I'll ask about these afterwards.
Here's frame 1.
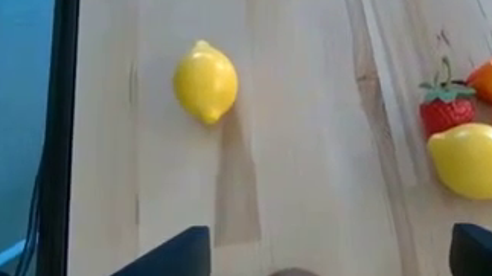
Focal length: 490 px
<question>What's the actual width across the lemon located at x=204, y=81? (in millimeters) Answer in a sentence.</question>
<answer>Side to side, the width of the lemon located at x=204, y=81 is about 46 mm.</answer>
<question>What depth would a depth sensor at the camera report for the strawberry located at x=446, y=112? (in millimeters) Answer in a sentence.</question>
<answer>In this image, the depth of the strawberry located at x=446, y=112 is roughly 298 mm.</answer>
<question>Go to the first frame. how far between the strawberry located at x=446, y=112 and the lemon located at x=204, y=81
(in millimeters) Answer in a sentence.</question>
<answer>The actual distance between the strawberry located at x=446, y=112 and the lemon located at x=204, y=81 is close to 154 mm.</answer>
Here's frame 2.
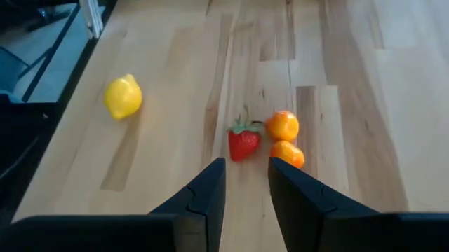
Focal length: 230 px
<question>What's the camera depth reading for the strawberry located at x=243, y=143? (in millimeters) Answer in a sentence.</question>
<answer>Seen from the camera, the strawberry located at x=243, y=143 lies at a depth of 215 mm.</answer>
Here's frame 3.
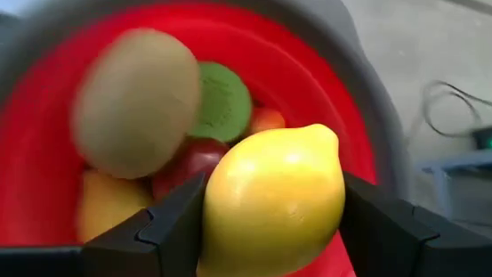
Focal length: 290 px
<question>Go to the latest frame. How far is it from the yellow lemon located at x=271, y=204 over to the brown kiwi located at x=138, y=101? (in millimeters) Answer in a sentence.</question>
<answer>The brown kiwi located at x=138, y=101 lies at a distance from the yellow lemon located at x=271, y=204 of about 74 mm.</answer>
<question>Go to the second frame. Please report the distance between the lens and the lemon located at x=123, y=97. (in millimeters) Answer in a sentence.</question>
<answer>Along the camera's viewing axis, the lemon located at x=123, y=97 is 264 mm out.</answer>
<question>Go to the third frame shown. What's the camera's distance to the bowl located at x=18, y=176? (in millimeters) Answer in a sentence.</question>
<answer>The bowl located at x=18, y=176 has a depth from the camera of 119 mm.</answer>
